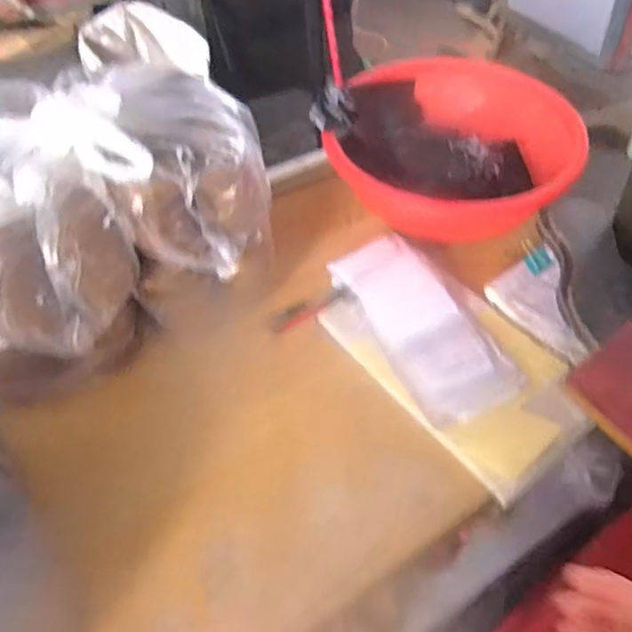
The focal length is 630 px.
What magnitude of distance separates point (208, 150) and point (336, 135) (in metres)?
0.28

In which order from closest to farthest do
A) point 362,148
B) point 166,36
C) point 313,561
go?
point 313,561 → point 362,148 → point 166,36

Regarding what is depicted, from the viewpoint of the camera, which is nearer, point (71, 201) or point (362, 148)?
point (71, 201)

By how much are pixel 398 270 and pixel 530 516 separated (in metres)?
0.54

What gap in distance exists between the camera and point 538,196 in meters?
0.86

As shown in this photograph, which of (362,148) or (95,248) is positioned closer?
(95,248)

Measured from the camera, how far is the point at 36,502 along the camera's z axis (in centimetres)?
70.1

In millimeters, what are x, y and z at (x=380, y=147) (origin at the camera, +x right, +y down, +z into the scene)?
(112, -287, 1038)

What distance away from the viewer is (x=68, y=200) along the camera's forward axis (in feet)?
2.33

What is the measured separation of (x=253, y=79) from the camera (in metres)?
2.22

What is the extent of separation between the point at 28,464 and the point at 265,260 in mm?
365

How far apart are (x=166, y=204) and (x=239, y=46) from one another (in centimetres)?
161.2

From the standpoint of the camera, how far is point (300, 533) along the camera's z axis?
704mm

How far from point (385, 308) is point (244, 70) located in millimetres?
1617

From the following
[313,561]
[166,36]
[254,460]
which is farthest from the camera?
[166,36]

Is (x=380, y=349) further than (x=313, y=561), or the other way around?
(x=380, y=349)

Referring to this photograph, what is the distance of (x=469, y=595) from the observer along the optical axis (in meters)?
1.07

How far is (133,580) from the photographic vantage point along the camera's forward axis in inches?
26.67

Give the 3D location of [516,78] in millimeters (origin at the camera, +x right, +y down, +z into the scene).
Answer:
(348, -413, 1030)

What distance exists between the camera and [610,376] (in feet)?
1.80

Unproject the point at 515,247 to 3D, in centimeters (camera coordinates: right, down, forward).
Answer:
(32.6, -11.2, 98.4)

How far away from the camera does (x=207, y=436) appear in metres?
0.80

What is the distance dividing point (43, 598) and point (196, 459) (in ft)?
0.67
